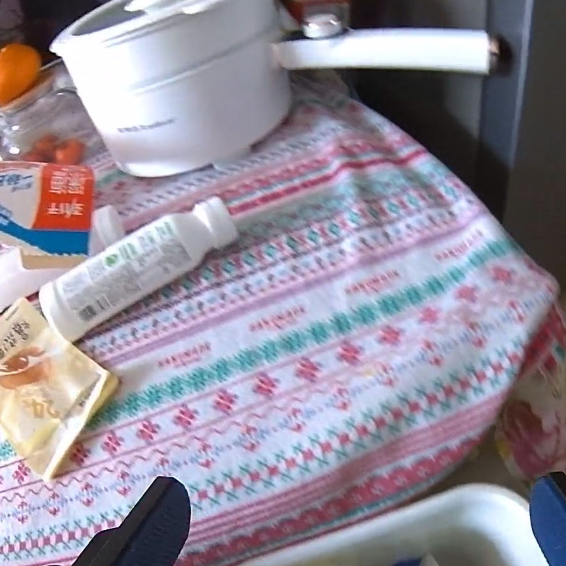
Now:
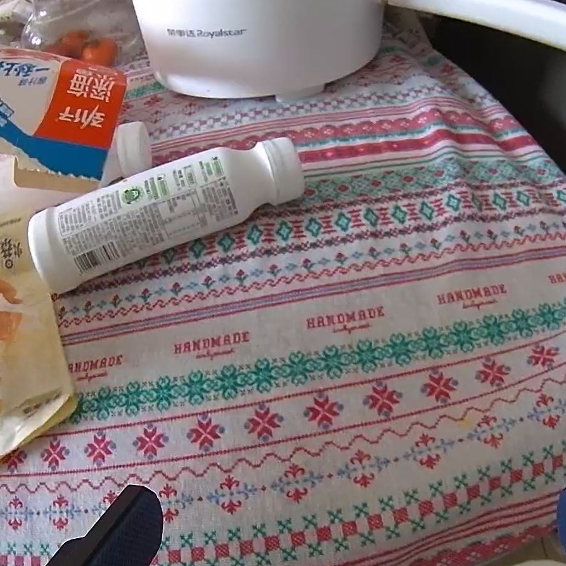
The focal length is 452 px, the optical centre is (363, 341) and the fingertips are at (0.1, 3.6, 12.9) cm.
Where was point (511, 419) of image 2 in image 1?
[403, 365]
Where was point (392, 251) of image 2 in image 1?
[308, 264]
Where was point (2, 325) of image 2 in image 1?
[38, 372]
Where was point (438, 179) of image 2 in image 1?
[341, 201]
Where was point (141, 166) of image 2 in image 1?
[115, 238]
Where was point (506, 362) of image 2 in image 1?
[401, 325]
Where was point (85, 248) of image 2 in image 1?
[84, 303]
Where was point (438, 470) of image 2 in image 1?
[350, 410]
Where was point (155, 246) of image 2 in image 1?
[135, 294]
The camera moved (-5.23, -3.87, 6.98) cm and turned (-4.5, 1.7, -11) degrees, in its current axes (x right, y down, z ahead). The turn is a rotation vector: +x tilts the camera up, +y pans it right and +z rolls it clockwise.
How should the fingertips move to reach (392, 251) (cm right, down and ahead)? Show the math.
In image 1: (308, 264)
Lens distortion: small
Corrected for the turn = (308, 264) rotated by (4.5, -1.7, 11) degrees = (313, 216)
Parallax in x = 313 - 392 = -79 px
Pixels from centre = 313 - 363 = -50 px
Depth = (focal length × move right - pixels from centre × move ahead) / parallax = (452 × (-5.23) - (-50) × 6.98) / (-79) = (-2363.96 - (-349)) / (-79) = -2014.96 / (-79) = 25.5 cm
Right of the camera = (x - centre x) × depth / focal length = (392 - 363) × 25.5 / 452 = 1.6 cm
Down from the camera = (y - centre y) × depth / focal length = (251 - 341) × 25.5 / 452 = -5.1 cm
From the fingertips = (right, down, depth) - fingertips = (1.6, -5.1, 25.5) - (0.1, 3.6, 12.9) = (1.5, -8.7, 12.6) cm
Would closing now pinch that exact spot? no
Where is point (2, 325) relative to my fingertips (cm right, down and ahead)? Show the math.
In image 1: (38, 372)
Lens distortion: too large to triangulate
Depth ≈ 20.0 cm
Right of the camera ≈ -21.0 cm
Down from the camera ≈ -1.0 cm
From the fingertips = (right, down, depth) - fingertips = (-21.0, -1.0, 20.0) - (0.1, 3.6, 12.9) = (-21.1, -4.6, 7.1) cm
Would closing now pinch that exact spot? no
